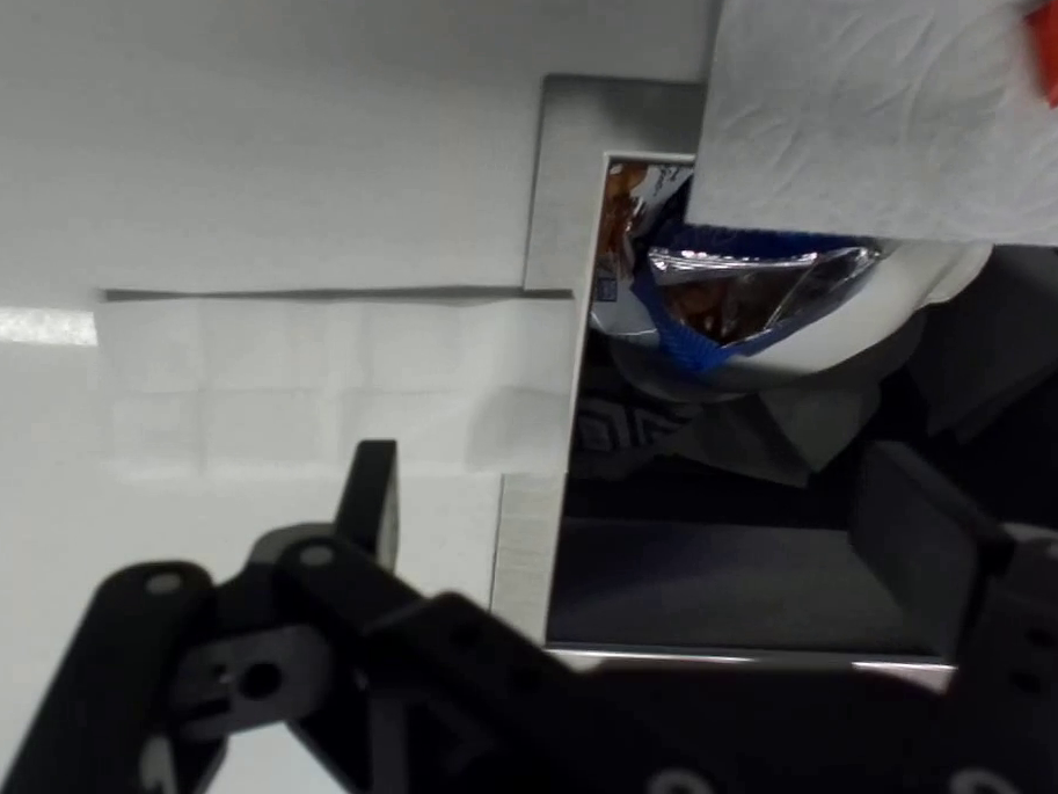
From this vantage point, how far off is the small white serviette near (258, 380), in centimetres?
23.4 cm from the camera.

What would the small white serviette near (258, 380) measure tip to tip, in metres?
Approximately 0.127 m.

